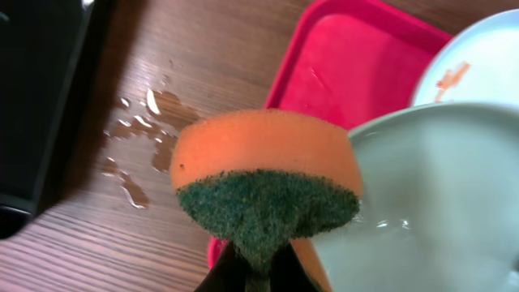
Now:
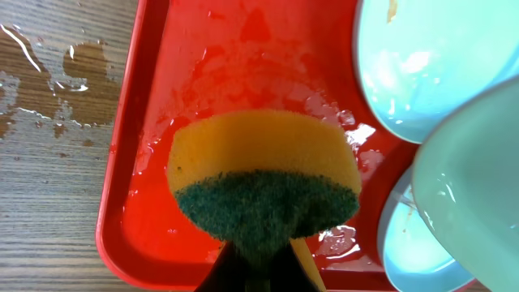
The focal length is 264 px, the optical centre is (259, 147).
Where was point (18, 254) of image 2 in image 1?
[153, 251]
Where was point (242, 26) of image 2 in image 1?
[324, 113]
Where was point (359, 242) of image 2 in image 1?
out of view
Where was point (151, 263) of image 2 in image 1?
hidden
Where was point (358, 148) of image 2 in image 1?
hidden
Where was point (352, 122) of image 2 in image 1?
hidden
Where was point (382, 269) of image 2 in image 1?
out of view
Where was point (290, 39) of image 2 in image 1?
[358, 123]
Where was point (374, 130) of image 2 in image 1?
hidden
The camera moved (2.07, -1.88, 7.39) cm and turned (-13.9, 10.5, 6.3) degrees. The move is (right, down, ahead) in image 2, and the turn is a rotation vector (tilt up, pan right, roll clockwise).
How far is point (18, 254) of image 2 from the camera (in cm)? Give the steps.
Match in image 1: (153, 251)
Lens distortion: small
With the camera's turn undone = (153, 251) rotated by (13.9, -10.5, -6.3) degrees = (111, 202)
Parallax in x = 111 - 18 = 93 px
Pixels from centre = 111 - 259 = -148 px
Depth = (focal length * move right - pixels from centre * move ahead) / parallax = (264 * 2.07 - (-148) * 7.39) / 93 = (546.48 - (-1093.72)) / 93 = 1640.2 / 93 = 17.6 cm
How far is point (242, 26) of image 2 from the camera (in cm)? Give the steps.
Match in image 1: (324, 113)
Lens distortion: small
With the camera's turn undone = (324, 113) rotated by (13.9, -10.5, -6.3) degrees = (269, 42)
Parallax in x = 269 - 242 = 27 px
Pixels from centre = 269 - 259 = 10 px
Depth = (focal length * move right - pixels from centre * move ahead) / parallax = (264 * 2.07 - 10 * 7.39) / 27 = (546.48 - 73.9) / 27 = 472.58 / 27 = 17.5 cm
